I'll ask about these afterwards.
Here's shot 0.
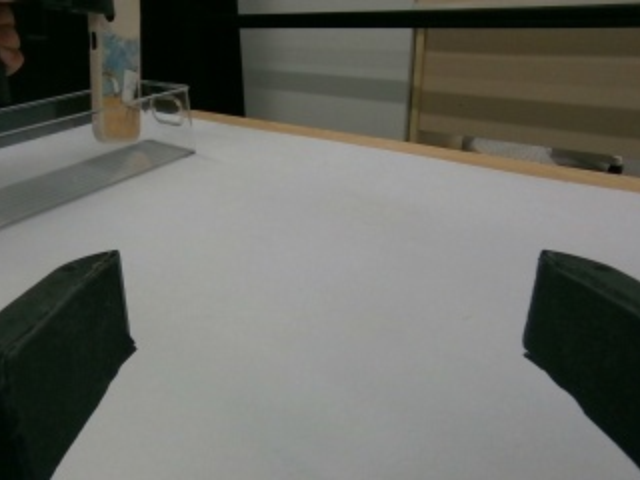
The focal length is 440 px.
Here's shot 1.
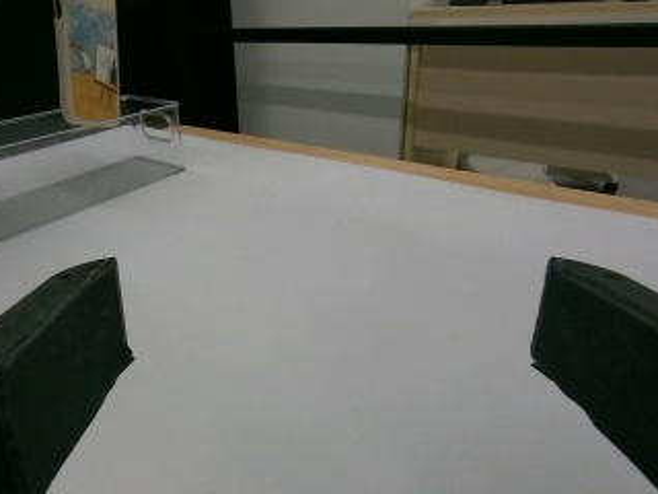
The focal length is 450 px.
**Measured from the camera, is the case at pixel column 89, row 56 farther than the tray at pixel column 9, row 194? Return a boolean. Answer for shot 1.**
True

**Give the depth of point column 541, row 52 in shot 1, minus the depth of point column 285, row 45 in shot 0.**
-15.1 inches.

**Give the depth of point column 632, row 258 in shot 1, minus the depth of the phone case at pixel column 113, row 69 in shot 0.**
-4.5 inches.

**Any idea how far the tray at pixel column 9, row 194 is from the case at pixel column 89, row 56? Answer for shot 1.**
6.3 inches.

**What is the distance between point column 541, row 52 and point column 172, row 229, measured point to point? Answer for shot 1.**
49.8 inches.

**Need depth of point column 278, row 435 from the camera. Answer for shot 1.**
7.5 inches.

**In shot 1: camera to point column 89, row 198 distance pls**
15.7 inches.

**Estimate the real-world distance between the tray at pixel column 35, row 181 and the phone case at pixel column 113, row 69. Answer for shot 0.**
6.1 inches.

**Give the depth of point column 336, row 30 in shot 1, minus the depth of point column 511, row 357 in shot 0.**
39.0 inches.

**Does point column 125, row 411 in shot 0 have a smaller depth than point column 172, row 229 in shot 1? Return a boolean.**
True

